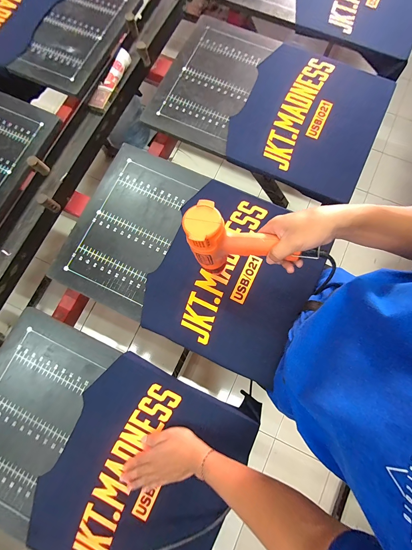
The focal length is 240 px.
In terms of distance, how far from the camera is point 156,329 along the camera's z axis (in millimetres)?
573

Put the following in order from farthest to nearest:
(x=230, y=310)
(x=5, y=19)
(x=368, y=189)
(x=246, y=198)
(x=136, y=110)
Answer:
(x=368, y=189)
(x=136, y=110)
(x=5, y=19)
(x=246, y=198)
(x=230, y=310)

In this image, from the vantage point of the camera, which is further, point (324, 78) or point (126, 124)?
point (126, 124)

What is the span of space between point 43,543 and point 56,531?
1.31 inches

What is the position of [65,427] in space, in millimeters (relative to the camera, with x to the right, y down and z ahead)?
(-306, 334, 545)

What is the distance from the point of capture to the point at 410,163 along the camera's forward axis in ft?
5.30

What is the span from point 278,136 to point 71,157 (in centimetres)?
55.2

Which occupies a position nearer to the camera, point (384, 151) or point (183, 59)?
point (183, 59)

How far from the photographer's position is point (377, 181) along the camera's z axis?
168.7cm

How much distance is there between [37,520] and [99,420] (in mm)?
220

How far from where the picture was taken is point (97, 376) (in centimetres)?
55.4

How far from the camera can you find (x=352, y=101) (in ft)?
2.20

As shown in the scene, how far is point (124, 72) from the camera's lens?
2.325ft

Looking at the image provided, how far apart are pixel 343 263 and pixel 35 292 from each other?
63.50 inches

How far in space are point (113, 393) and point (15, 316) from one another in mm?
1387

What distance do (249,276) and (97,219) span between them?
1.346 ft

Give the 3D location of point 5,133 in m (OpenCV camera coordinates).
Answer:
(-0.553, -0.391, 0.699)

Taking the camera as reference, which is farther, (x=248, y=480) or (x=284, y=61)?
(x=284, y=61)

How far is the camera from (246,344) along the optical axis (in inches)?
21.79

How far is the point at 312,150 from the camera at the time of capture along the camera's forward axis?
0.65m

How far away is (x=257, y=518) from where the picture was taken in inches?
14.17

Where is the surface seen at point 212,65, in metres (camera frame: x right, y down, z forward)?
(0.019, -0.599, 0.701)

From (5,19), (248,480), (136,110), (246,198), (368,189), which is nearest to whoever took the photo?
(248,480)
